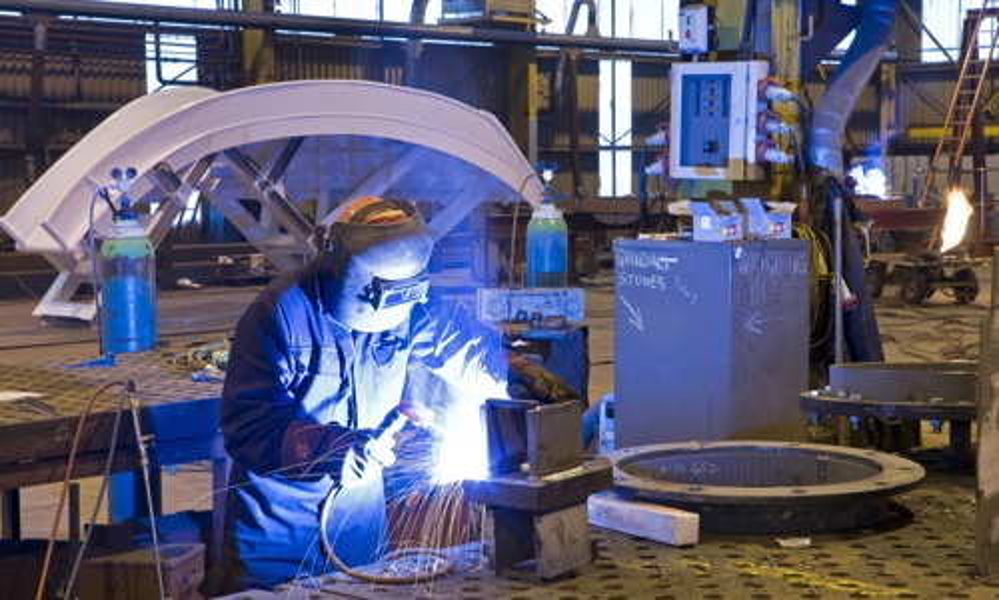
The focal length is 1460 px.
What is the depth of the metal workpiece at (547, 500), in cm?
228.3
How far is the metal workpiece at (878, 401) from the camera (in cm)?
313.5
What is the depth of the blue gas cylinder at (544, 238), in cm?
621.9
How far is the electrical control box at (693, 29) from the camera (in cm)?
473.8
